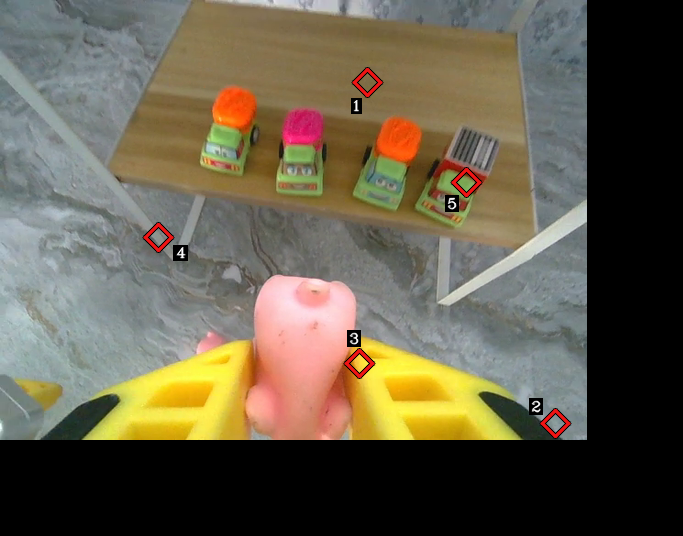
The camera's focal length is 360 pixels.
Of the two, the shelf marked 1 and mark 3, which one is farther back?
The shelf marked 1.
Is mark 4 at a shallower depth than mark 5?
No.
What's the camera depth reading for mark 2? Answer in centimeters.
31.8 centimeters.
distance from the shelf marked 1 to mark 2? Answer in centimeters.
34.1 centimeters.
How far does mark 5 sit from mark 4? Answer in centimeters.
26.3 centimeters.
